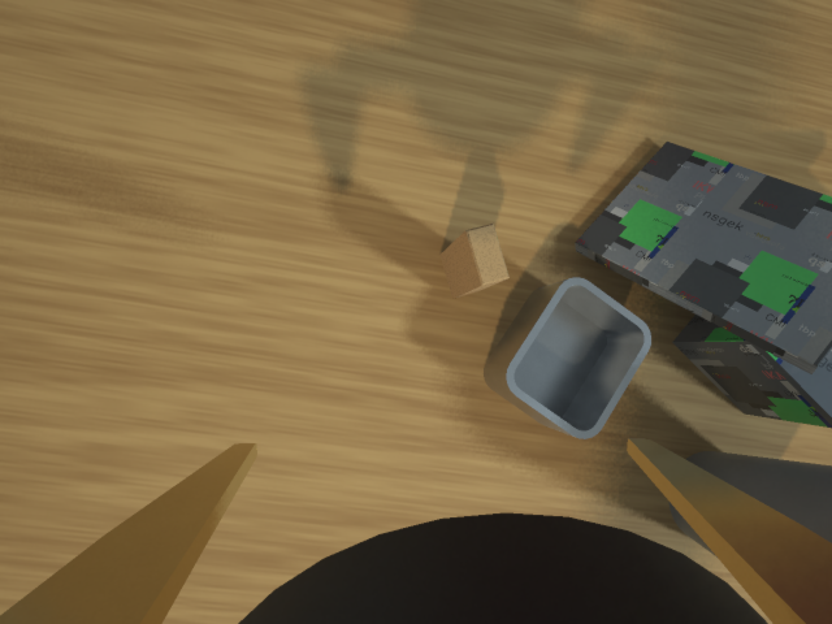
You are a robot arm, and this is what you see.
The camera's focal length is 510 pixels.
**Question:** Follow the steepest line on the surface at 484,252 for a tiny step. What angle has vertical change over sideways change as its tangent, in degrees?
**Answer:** around 0 deg

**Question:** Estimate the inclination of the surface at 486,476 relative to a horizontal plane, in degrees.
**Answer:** around 0 deg

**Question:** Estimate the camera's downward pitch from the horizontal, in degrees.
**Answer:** around 81 deg

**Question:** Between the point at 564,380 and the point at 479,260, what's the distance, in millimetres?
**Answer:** around 103 millimeters

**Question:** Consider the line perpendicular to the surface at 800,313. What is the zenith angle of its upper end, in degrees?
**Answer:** around 38 deg

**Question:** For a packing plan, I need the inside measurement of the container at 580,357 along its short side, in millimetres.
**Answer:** around 48 millimeters

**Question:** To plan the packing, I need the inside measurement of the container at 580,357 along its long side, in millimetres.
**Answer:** around 60 millimeters

